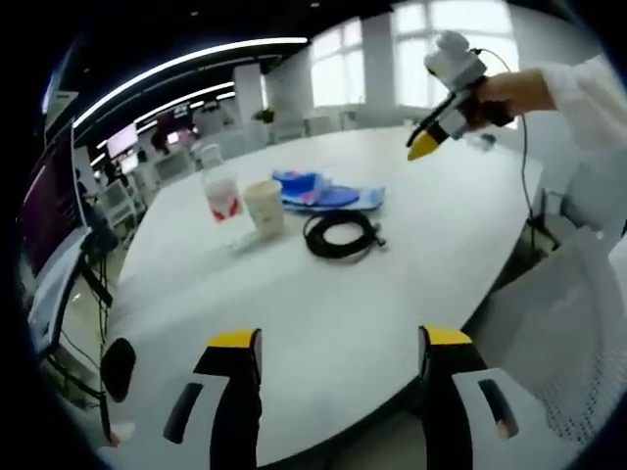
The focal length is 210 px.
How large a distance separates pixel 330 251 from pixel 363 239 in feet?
0.172

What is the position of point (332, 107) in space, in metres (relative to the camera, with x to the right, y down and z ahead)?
(-0.040, -2.542, 3.358)

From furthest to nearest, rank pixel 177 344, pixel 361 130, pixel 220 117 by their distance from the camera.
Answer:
1. pixel 220 117
2. pixel 361 130
3. pixel 177 344

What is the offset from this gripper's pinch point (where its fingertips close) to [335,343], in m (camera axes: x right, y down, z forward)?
(0.003, 0.054, 0.071)

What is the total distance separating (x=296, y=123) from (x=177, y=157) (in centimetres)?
191.9

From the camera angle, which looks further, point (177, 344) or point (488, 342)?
point (177, 344)

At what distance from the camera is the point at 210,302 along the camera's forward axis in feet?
0.796

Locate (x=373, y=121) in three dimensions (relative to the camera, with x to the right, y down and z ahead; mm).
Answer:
(610, -1865, 2830)

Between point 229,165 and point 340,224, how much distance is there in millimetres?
759

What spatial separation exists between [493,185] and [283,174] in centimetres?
60.9

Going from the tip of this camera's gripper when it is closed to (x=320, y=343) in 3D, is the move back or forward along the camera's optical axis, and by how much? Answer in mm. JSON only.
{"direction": "forward", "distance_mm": 73}

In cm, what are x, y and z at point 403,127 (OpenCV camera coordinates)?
(53.5, -88.7, 139.1)

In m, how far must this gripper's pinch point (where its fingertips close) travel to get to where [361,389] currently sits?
0.094

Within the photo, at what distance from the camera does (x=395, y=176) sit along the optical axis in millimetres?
535

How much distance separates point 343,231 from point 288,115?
3.244 meters

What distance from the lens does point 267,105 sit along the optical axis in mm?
4924

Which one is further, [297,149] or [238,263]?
[297,149]

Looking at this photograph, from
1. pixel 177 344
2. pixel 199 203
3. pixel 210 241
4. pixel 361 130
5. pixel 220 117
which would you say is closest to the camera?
pixel 177 344

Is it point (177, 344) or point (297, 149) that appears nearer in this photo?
point (177, 344)

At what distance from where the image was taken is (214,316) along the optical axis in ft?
0.734

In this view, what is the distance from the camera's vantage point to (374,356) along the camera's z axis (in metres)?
0.180

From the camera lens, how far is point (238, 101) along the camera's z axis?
4.060 m

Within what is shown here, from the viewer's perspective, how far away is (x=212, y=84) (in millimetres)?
3540

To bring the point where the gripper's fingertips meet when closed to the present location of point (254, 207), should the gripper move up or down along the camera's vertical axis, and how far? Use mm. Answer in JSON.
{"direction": "up", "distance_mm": 105}

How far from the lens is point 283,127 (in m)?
2.859

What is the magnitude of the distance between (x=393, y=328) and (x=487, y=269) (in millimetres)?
178

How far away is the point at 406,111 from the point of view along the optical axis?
2.306 m
